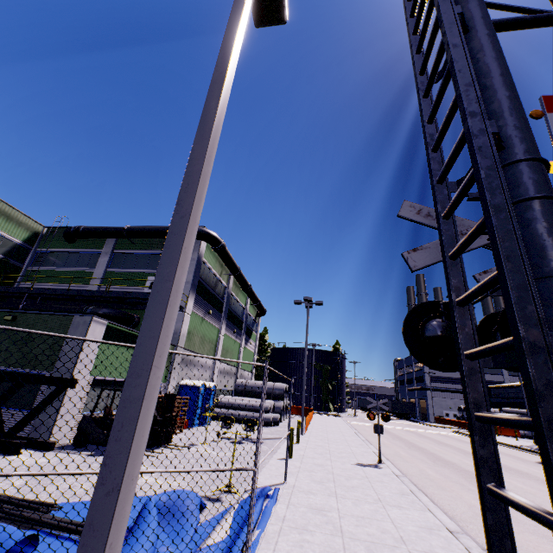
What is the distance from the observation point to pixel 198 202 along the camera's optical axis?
2576 millimetres

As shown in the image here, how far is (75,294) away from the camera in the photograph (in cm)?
1888

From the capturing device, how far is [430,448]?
21609 mm

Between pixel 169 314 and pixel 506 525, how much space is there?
2.84 m

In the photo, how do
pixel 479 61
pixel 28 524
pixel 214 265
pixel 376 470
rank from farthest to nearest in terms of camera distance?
pixel 214 265 > pixel 376 470 > pixel 28 524 > pixel 479 61

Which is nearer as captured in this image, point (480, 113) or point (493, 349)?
point (493, 349)

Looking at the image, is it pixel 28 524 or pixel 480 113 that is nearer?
pixel 480 113

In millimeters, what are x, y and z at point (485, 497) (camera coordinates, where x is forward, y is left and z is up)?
(1990, -1502, -1589)

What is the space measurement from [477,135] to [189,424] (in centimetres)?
2086

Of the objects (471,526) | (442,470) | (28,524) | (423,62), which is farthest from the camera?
(442,470)

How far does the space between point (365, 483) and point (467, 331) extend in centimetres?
973

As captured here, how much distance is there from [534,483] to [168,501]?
17264 millimetres

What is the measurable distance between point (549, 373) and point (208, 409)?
1495 centimetres

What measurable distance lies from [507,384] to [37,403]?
213 ft

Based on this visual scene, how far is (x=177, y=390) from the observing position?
803 inches

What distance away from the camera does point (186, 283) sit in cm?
2147

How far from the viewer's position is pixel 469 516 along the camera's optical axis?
8.23 metres

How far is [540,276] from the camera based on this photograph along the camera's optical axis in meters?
2.02

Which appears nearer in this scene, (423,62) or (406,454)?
(423,62)

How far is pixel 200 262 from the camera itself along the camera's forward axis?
22.7m

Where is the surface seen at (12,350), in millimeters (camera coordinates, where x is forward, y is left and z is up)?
(12469, 11904, -3331)

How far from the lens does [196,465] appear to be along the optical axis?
33.3 ft

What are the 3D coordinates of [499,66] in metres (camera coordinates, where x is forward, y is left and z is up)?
(2.88, -2.32, 2.18)
